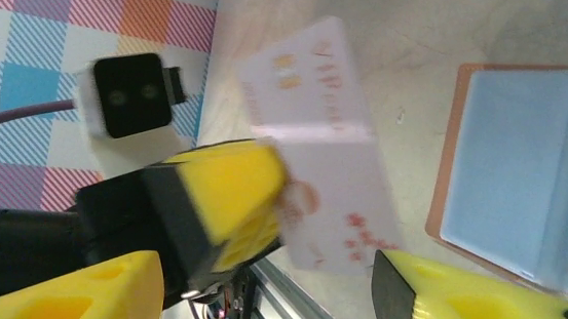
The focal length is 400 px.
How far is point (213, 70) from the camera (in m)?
0.716
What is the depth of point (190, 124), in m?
0.822
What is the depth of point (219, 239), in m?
0.148
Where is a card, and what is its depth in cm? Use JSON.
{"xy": [305, 102], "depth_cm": 13.6}
